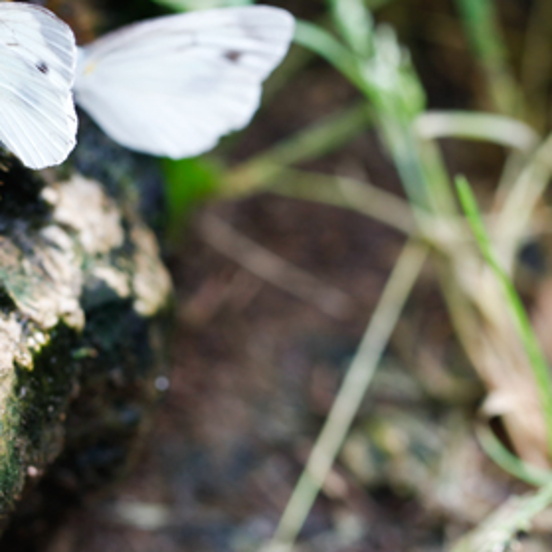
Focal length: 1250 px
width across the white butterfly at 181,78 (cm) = 2
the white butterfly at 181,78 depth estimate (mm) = 174
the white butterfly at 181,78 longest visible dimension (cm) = 3
